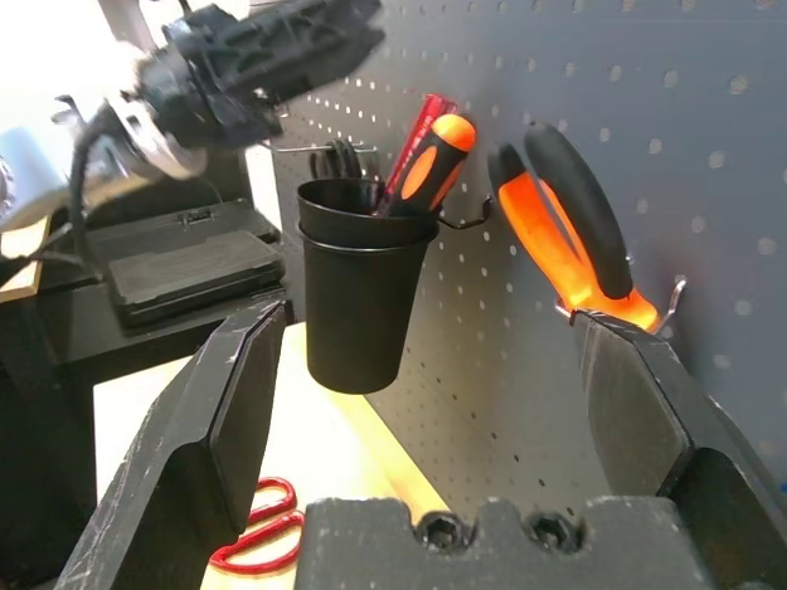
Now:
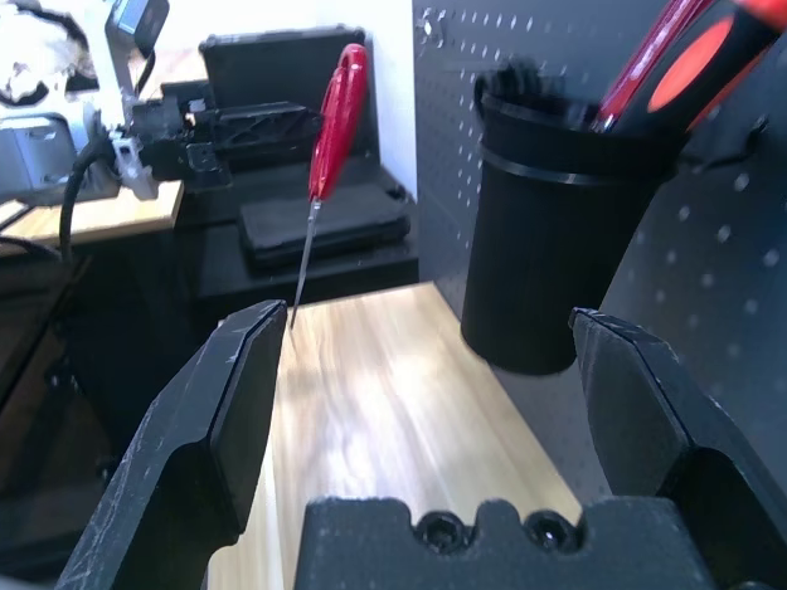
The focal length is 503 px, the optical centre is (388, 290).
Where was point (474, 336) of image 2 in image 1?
[317, 369]
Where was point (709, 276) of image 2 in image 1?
[482, 301]
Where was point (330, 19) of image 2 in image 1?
hidden
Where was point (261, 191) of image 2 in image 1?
[130, 246]
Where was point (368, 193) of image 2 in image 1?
[240, 239]
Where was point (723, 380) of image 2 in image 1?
[501, 376]
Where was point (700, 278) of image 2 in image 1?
[478, 303]
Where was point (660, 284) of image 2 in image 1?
[457, 310]
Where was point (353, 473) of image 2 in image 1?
hidden
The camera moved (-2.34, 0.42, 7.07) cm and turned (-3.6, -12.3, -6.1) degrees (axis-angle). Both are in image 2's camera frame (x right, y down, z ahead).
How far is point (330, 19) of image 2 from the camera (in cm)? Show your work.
Same point in image 1: hidden, so can't triangulate
Estimated depth ~ 172.9 cm
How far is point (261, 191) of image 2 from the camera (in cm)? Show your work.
Same point in image 1: (130, 246)
Lens distortion: small
Without the rotation = (130, 246) rotated by (3.6, 12.3, 6.1) degrees = (260, 199)
Shift in y = 199 - 191 = 8 px, too small to triangulate
Estimated depth ~ 120.9 cm
